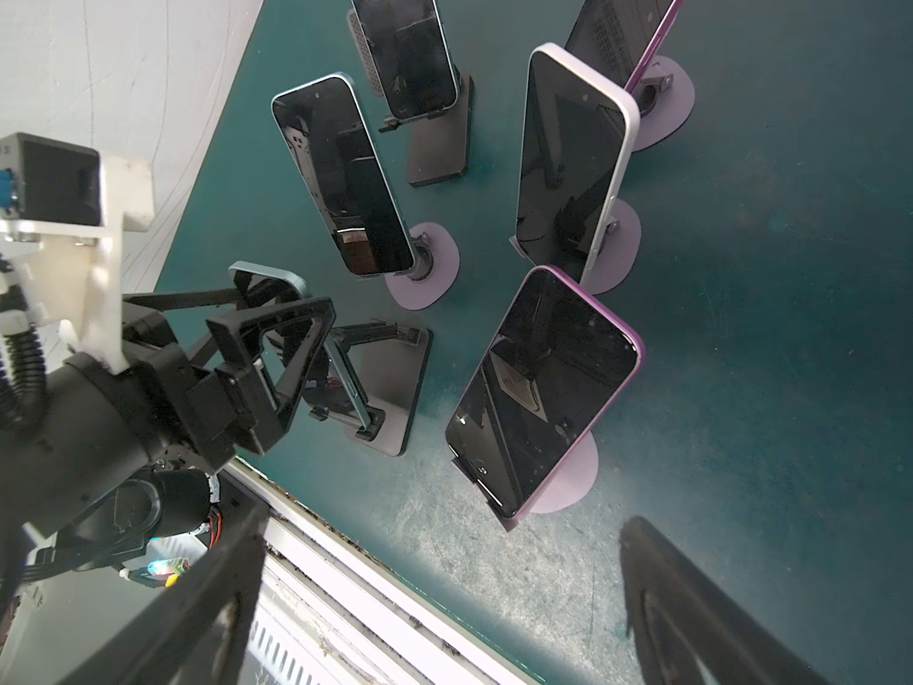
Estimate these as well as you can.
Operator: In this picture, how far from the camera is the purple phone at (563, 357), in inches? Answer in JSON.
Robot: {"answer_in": 8}
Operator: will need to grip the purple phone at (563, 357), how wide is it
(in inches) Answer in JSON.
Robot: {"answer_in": 3}
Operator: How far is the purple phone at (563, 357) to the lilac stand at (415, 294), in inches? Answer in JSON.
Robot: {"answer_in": 9}
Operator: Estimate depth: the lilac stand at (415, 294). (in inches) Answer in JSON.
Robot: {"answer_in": 16}
